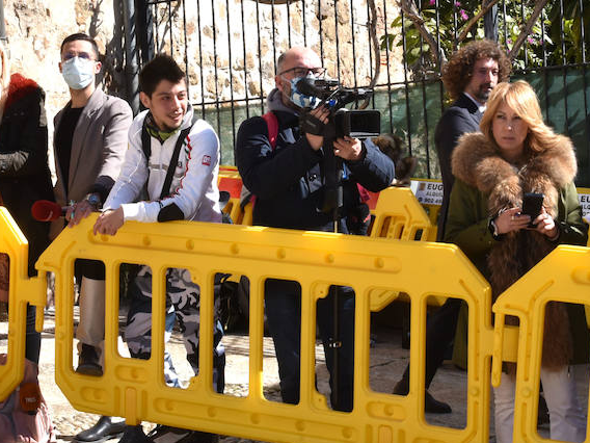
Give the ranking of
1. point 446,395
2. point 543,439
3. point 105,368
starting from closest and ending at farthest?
point 543,439 < point 105,368 < point 446,395

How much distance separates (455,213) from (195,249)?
0.97 m

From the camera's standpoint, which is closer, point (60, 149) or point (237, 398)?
point (237, 398)

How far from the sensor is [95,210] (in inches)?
203

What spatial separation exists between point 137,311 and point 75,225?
48 cm

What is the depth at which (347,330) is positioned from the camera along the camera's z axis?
4625 mm

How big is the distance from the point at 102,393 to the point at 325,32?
7.68 metres

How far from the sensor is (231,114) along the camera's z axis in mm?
10342

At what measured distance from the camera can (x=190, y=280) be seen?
16.5 feet

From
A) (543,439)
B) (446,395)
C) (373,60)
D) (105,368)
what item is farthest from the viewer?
(373,60)

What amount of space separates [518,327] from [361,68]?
837 cm

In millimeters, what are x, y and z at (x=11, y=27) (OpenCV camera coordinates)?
(-2056, -1406, 9116)

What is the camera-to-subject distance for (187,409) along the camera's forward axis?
483cm

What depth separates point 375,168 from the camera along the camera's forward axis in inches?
183

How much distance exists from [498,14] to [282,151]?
17.6 ft

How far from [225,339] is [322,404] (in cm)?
352

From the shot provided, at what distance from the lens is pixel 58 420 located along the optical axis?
5772mm

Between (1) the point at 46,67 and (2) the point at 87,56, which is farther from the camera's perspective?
(1) the point at 46,67

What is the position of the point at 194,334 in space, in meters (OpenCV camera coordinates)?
(-0.40, 0.45, 5.08)

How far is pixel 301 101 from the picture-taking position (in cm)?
442

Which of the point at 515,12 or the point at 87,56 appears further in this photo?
the point at 515,12

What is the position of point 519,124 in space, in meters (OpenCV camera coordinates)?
(0.78, -0.34, 4.41)

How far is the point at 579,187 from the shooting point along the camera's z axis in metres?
8.11
